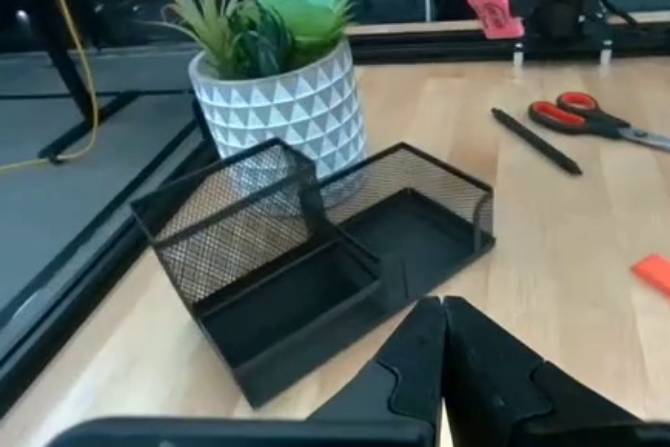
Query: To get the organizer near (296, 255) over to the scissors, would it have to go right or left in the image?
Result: right
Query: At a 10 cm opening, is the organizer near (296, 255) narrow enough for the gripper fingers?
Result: no
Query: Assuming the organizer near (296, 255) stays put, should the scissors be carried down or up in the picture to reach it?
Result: down
